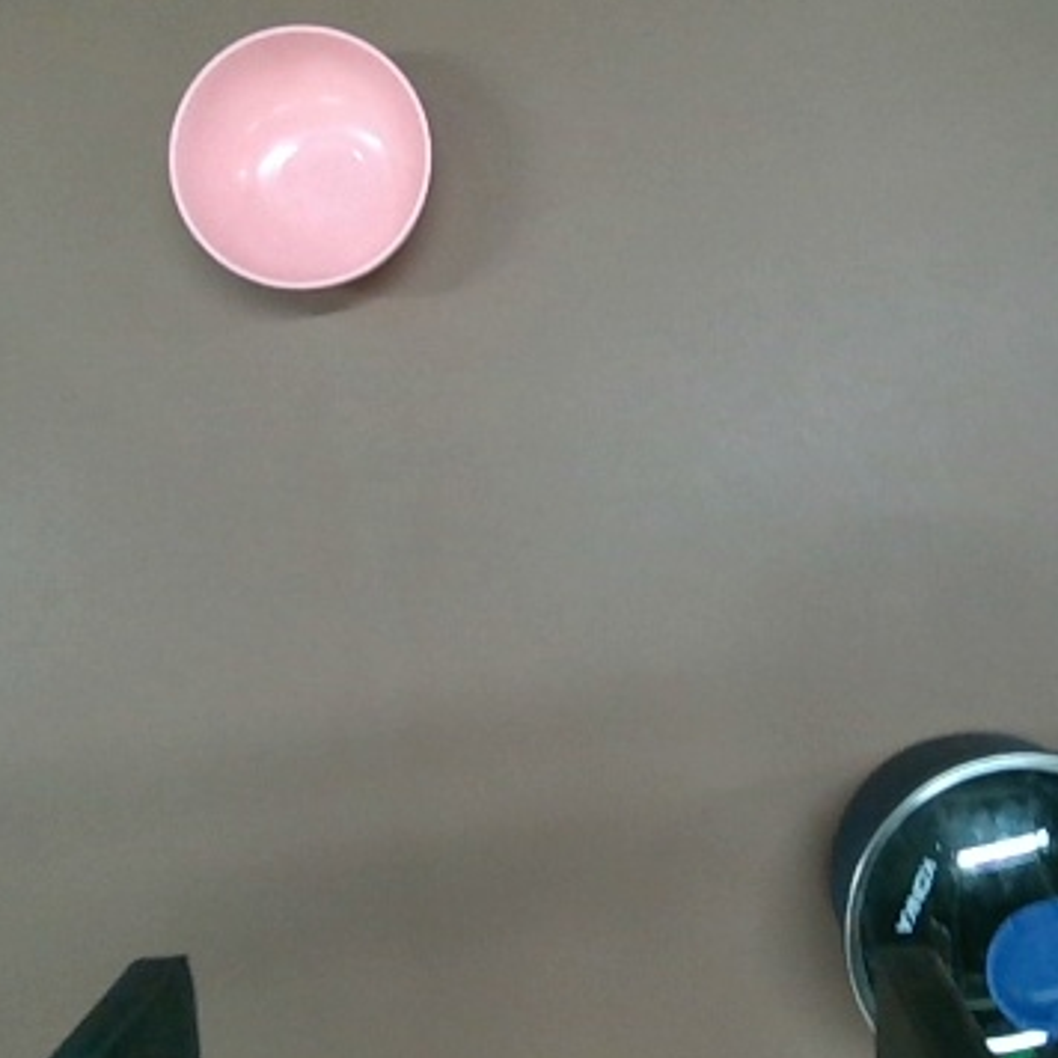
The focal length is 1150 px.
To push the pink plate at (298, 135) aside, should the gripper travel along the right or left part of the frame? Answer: Left.
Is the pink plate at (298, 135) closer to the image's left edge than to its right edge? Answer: Yes.
